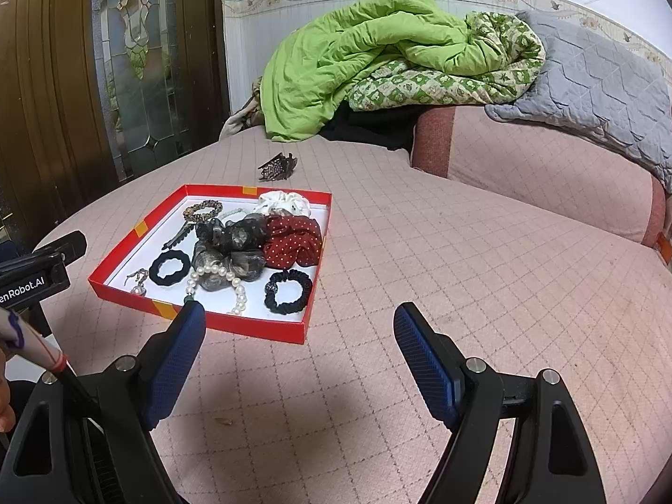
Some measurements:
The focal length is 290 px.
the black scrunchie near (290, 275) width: 48 mm
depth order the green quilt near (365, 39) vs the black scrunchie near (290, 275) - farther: the green quilt
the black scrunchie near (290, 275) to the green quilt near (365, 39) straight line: 665 mm
